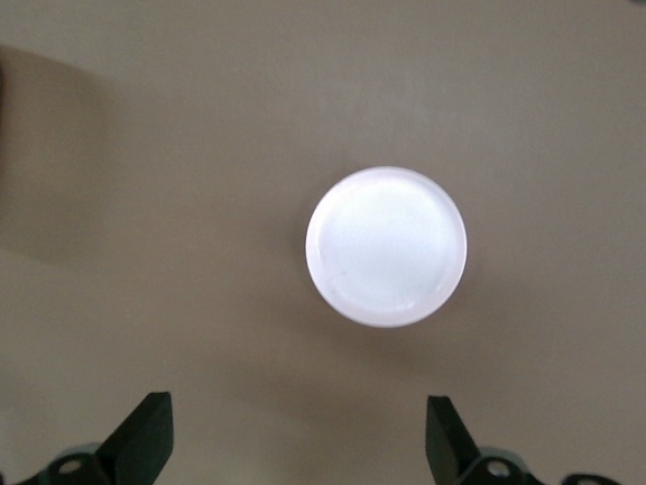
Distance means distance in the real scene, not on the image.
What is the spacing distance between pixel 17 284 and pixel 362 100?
1.732ft

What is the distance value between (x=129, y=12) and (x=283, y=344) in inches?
17.54

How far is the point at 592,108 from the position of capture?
46.3 centimetres

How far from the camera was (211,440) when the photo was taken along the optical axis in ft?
1.94

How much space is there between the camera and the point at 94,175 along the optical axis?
1.843ft

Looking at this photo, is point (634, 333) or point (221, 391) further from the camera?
point (221, 391)

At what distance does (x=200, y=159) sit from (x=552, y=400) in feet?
1.71

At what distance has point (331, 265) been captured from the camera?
0.53 metres

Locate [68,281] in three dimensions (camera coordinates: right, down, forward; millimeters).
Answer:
(-343, 52, 590)

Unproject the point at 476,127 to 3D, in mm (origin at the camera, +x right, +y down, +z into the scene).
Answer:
(172, -129, 484)

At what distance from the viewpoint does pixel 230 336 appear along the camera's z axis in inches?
22.29

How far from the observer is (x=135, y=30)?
527 millimetres

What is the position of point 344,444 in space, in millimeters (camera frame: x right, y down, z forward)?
(29, 264, 564)

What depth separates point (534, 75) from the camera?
46.8cm

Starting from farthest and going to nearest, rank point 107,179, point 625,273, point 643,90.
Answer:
1. point 107,179
2. point 625,273
3. point 643,90

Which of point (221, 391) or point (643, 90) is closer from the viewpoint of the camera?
point (643, 90)

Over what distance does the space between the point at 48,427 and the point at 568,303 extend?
2.380ft

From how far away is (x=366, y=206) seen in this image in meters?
0.51

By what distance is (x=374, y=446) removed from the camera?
558 millimetres

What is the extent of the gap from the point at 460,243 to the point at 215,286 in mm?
307

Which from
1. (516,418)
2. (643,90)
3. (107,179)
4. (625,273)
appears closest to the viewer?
(643,90)

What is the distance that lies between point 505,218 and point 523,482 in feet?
1.43
